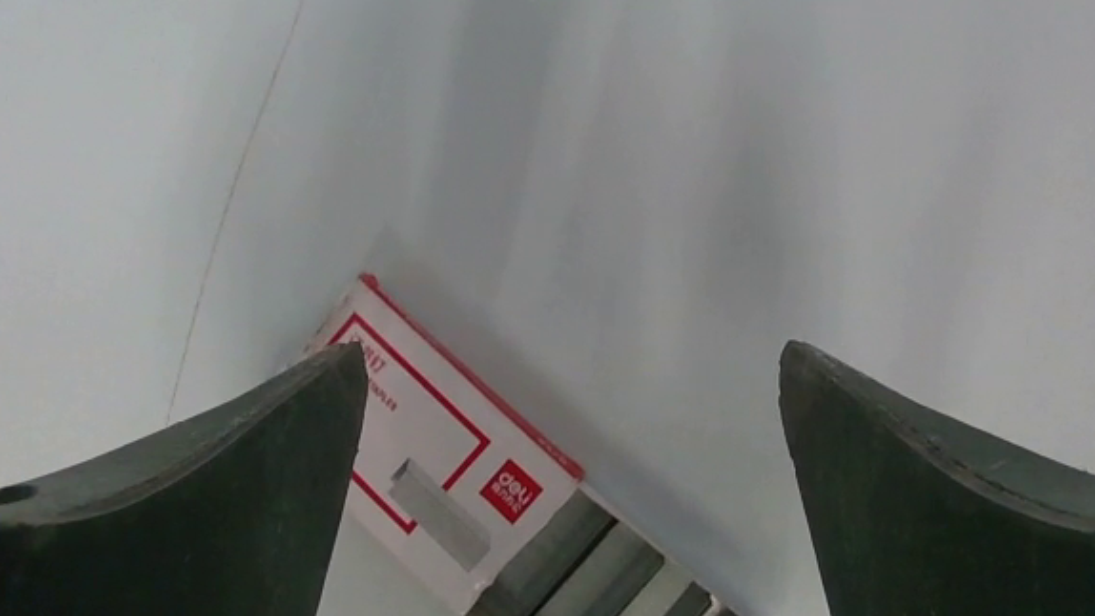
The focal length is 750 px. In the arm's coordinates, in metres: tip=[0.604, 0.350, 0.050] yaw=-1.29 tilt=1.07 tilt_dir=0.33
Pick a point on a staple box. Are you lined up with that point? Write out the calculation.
Staple box: pixel (529, 517)
Going straight down, the gripper lands at: (580, 364)
Error right in the image ≈ -0.011 m
Error up in the image ≈ -0.033 m
Image right, in the arm's axes = (cos(yaw), sin(yaw)) = (cos(-1.29), sin(-1.29)) = (0.277, -0.961)
Image up, in the arm's axes = (-sin(yaw), cos(yaw)) = (0.961, 0.277)
Move = error right * image right + error up * image up = -0.011 * (0.277, -0.961) + (-0.033) * (0.961, 0.277) = (-0.035, 0.001) m
Goal = tip + move = (0.604, 0.350) + (-0.035, 0.001) = (0.569, 0.351) m
Length of the move = sqrt((-0.035)^2 + 0.001^2) = 0.035 m
Lined up (within 0.02 m)? 0.035 >= 0.02, so no
